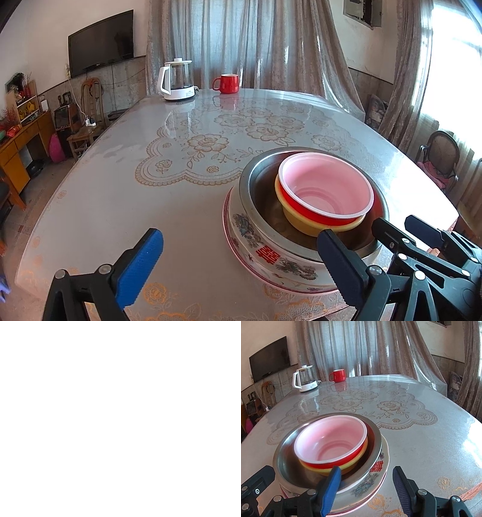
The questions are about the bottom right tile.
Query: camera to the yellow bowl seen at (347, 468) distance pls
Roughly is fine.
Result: Roughly 6 inches from the viewpoint.
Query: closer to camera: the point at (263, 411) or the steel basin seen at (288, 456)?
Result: The steel basin seen at (288, 456) is in front.
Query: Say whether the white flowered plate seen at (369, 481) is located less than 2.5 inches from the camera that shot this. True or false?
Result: false
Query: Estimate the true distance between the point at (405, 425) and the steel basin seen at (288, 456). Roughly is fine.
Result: Roughly 11 inches in a straight line.
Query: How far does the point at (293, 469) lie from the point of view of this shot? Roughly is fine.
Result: The depth is 6 inches.
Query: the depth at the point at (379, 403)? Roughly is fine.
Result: 18 inches or so.
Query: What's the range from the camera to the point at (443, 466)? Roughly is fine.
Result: I'd estimate 7 inches.
